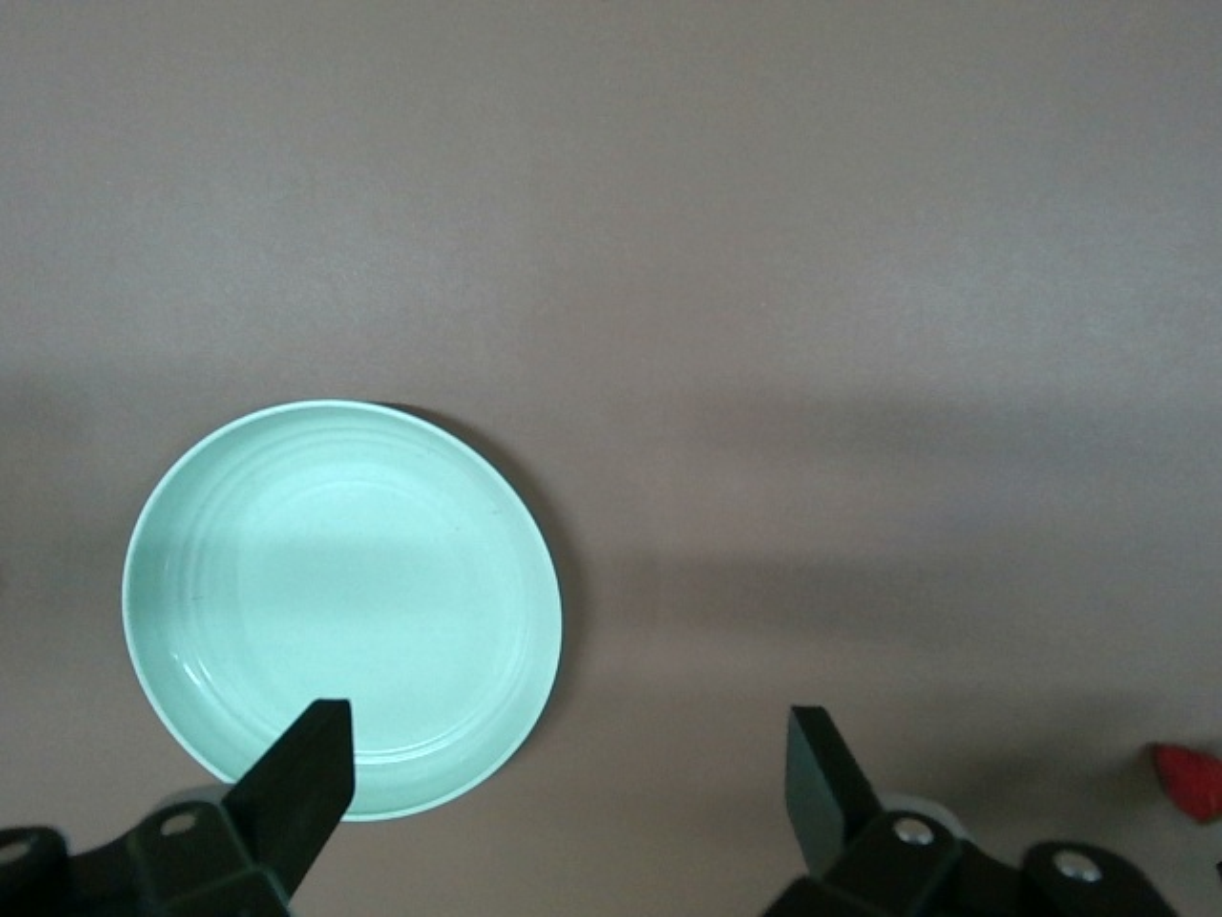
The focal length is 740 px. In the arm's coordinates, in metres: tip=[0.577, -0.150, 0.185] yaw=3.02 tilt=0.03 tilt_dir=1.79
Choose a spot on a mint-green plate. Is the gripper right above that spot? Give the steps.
Mint-green plate: pixel (231, 575)
Where the gripper would land: (591, 550)
Error right in the picture ≈ -0.172 m
Error up in the picture ≈ -0.008 m
Picture right, in the arm's axes = (cos(yaw), sin(yaw)) = (cos(3.02), sin(3.02)) = (-0.993, 0.121)
Picture up, in the arm's axes = (-sin(yaw), cos(yaw)) = (-0.121, -0.993)
Move = error right × picture right + error up × picture up = -0.172 × (-0.993, 0.121) + (-0.008) × (-0.121, -0.993) = (0.172, -0.013) m
Goal = tip + move = (0.577, -0.150) + (0.172, -0.013) = (0.749, -0.163) m
Length of the move = √(0.172² + (-0.013)²) = 0.172 m
Lined up (within 0.02 m)? 0.172 ≥ 0.02, so no
